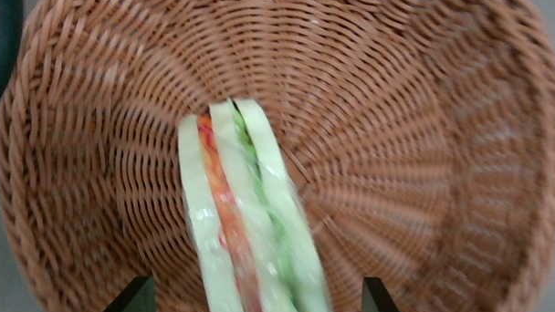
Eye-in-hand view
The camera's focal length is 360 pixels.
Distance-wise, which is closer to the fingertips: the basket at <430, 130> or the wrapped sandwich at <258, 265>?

The wrapped sandwich.

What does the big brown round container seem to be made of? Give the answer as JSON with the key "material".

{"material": "woven wicker"}

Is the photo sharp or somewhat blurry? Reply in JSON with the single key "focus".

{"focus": "somewhat blurry"}

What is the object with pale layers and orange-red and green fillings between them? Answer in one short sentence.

It looks like a sandwich in clear wrapping.

